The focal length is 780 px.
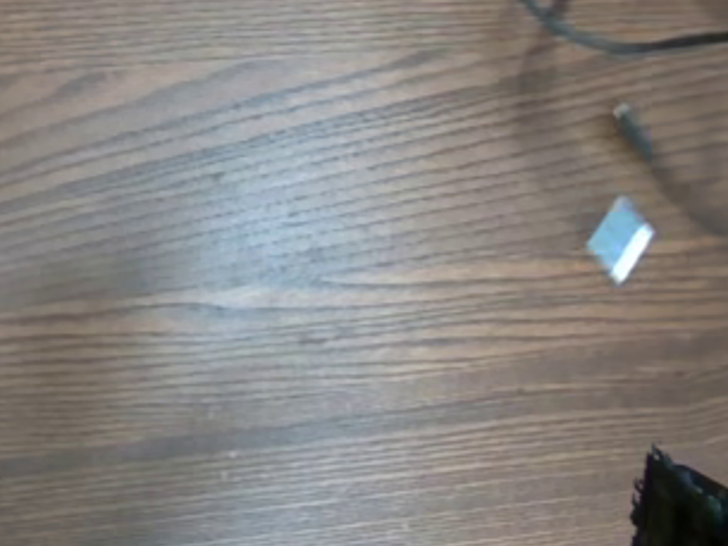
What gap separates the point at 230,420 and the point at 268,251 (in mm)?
90

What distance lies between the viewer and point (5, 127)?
14.85 inches

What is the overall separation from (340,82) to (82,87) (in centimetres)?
13.8

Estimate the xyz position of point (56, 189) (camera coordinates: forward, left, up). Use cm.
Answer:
(38.2, 15.9, 4.3)

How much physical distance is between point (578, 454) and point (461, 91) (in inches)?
8.21

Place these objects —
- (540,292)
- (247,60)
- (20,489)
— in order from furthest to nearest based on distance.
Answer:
(540,292) → (247,60) → (20,489)

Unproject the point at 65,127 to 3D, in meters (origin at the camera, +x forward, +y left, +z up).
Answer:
(0.385, 0.155, 0.075)

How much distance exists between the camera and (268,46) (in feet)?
1.353

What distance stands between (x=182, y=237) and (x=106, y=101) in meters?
0.082

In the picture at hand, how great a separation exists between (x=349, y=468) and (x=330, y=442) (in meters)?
0.017

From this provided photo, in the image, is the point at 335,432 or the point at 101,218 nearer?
the point at 101,218

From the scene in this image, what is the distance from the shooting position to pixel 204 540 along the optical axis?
1.292 ft

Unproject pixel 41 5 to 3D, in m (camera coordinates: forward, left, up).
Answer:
(0.384, 0.170, 0.141)

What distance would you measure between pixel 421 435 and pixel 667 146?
0.219 meters

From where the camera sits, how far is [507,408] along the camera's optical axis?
0.435 m

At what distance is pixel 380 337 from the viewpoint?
0.420 m

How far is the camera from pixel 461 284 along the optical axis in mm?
432

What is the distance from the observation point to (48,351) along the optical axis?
378 millimetres

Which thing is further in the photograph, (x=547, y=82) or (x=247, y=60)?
(x=547, y=82)

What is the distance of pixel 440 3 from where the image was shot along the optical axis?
1.434 feet

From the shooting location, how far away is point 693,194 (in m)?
0.468

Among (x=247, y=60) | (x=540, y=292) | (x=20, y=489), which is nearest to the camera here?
(x=20, y=489)
